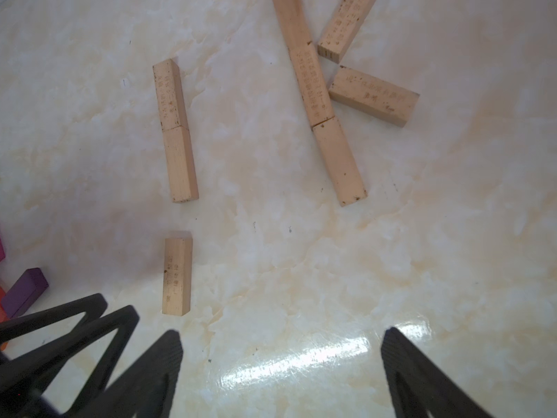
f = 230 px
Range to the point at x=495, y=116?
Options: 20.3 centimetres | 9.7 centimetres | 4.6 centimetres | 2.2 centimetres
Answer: 20.3 centimetres
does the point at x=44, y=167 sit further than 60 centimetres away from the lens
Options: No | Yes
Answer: No
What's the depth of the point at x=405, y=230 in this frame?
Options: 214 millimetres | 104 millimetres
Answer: 214 millimetres
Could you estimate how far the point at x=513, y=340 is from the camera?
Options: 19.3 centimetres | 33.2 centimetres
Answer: 19.3 centimetres
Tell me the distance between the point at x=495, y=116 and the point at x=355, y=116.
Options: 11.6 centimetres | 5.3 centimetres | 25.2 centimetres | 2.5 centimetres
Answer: 11.6 centimetres
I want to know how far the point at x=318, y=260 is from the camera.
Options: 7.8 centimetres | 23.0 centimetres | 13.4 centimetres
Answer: 23.0 centimetres
